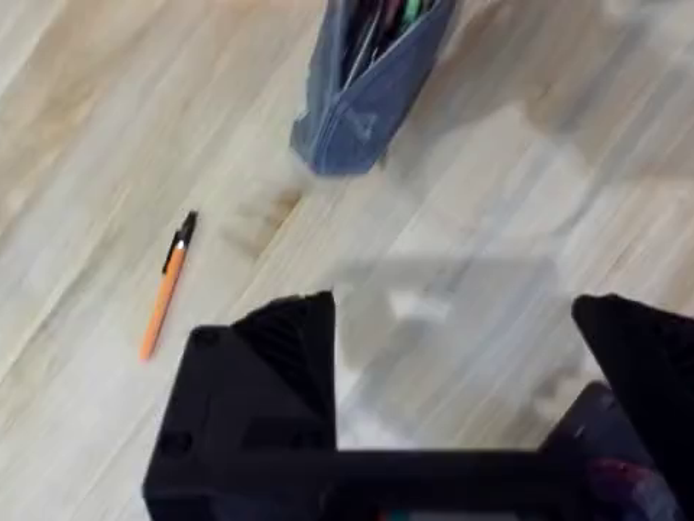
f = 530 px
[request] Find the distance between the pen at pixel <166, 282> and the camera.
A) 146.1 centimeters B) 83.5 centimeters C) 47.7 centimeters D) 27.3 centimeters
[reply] C)
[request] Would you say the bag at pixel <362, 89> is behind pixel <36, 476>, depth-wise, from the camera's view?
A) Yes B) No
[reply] B)
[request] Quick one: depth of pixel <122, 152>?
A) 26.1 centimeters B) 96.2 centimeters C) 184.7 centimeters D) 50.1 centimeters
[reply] D)
